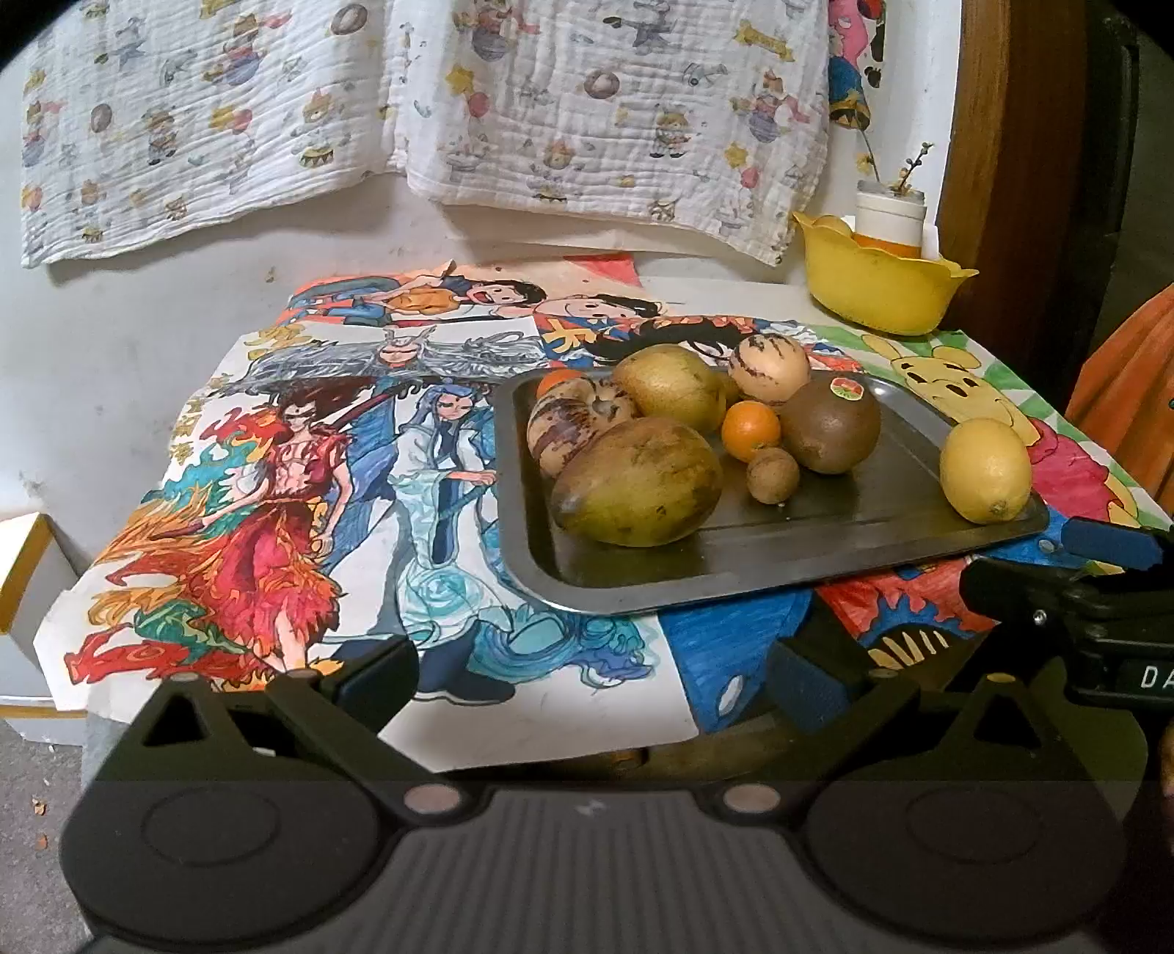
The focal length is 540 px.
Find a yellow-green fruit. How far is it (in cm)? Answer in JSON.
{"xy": [646, 481], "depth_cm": 19.8}
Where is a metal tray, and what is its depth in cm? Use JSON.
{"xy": [882, 514], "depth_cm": 25.8}
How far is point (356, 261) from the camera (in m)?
0.504
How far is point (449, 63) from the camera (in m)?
0.346
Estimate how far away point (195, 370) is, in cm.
51.6
